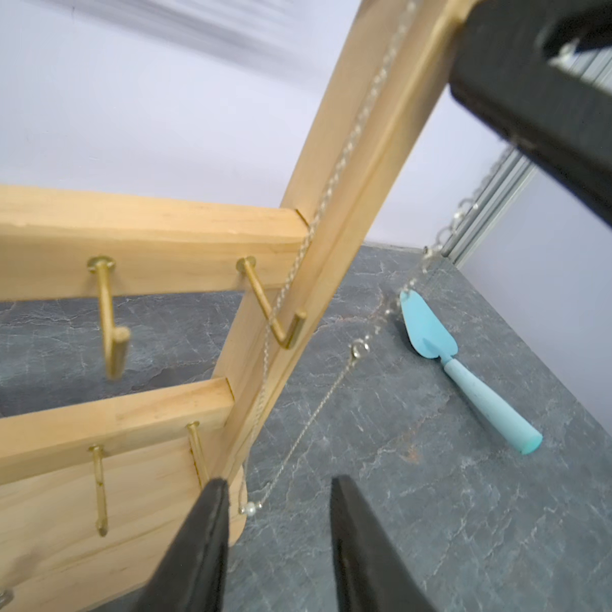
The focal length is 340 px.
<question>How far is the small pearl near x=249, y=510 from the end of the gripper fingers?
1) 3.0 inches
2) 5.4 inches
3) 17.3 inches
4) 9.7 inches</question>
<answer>2</answer>
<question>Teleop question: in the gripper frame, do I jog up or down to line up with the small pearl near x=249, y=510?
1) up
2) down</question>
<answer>2</answer>
